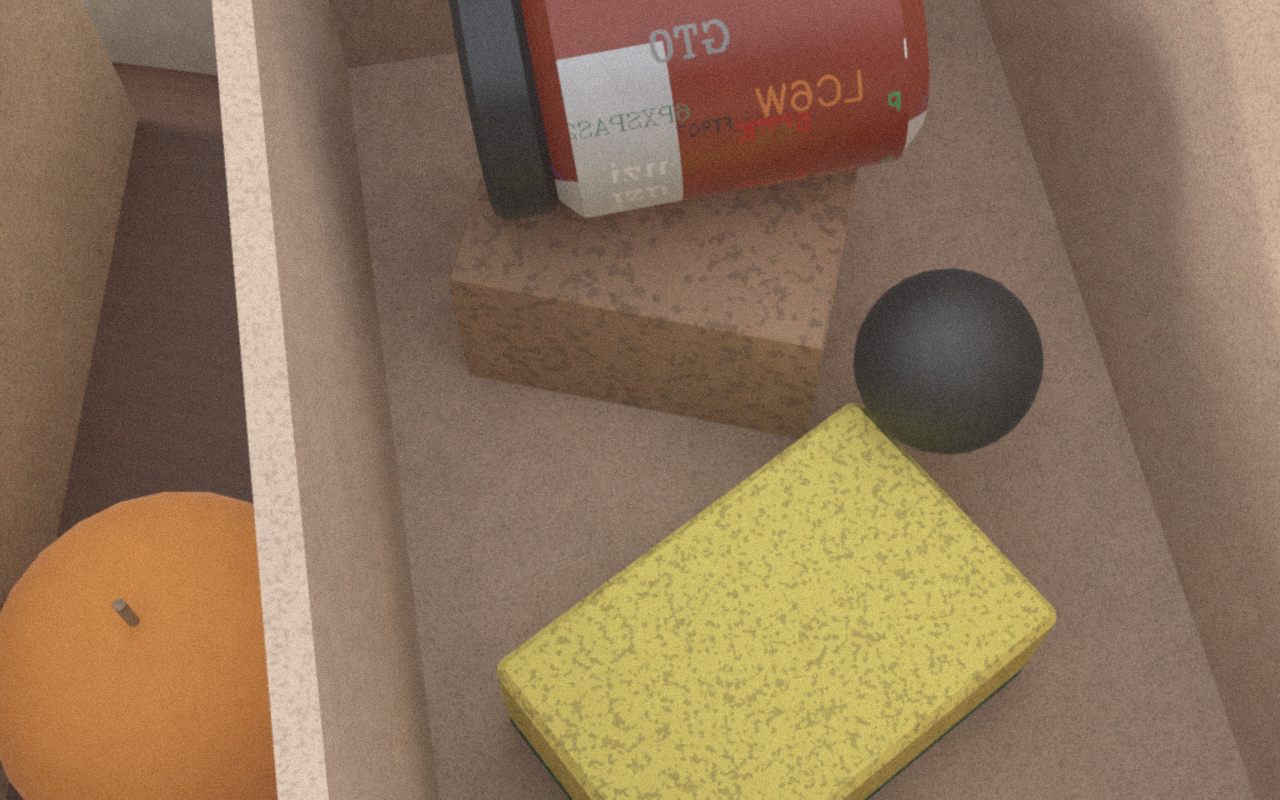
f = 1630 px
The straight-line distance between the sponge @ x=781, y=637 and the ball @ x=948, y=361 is 7.0 cm.
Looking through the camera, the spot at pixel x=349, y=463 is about 30.6 cm away.
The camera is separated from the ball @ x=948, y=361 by 35.4 cm.
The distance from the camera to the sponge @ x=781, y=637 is 35.6 cm.
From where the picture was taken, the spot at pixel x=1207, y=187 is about 35.2 cm away.
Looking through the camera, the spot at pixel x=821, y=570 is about 36.2 cm away.
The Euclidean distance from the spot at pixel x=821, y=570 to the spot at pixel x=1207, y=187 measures 11.8 cm.
